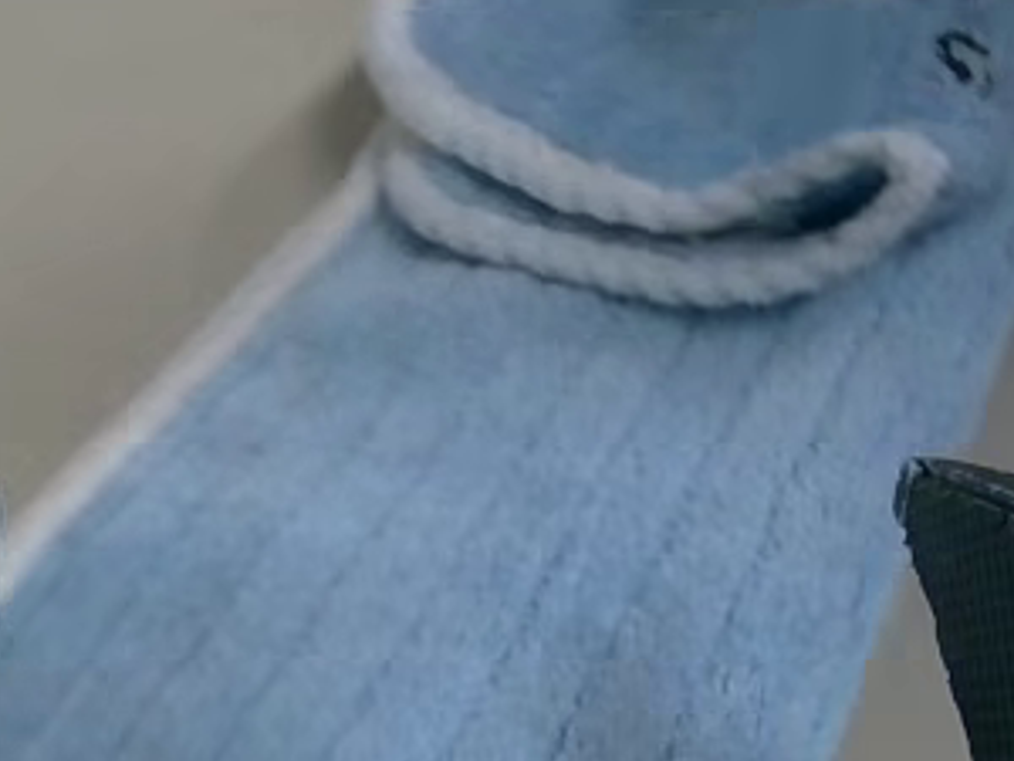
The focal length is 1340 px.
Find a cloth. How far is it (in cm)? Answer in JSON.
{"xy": [410, 684], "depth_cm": 16.0}
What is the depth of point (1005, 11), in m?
0.223
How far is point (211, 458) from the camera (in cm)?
19.2
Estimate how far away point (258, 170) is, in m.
0.252
